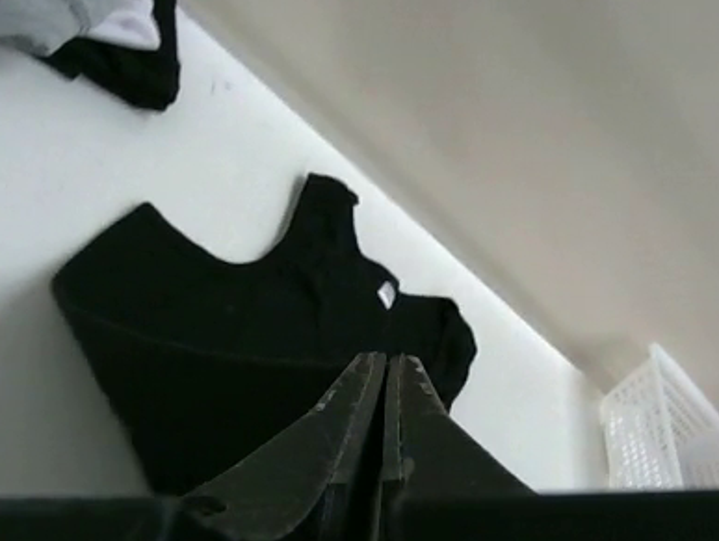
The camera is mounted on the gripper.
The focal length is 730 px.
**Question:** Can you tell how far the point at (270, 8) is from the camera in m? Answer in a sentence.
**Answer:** The camera sees the point at (270, 8) at a depth of 0.695 m.

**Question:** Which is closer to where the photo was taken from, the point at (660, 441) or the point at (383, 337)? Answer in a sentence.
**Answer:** In the comparison between the point at (660, 441) and the point at (383, 337), the closer to the camera is the point at (383, 337).

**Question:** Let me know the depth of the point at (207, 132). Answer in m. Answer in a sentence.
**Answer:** From the viewpoint of this photo, the point at (207, 132) is 0.610 m away.

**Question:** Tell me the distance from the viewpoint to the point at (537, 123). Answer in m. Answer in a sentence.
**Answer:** The scene depth at the point at (537, 123) is 0.741 m.

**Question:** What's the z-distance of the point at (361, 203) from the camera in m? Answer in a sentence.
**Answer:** The z-distance from the camera to the point at (361, 203) is 0.738 m.

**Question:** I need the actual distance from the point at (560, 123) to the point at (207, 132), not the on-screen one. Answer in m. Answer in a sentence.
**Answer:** In the real scene, the point at (560, 123) and the point at (207, 132) are separated by 0.358 m, point to point.

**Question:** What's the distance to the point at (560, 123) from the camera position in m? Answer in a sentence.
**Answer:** The point at (560, 123) has a depth from the camera of 0.738 m.

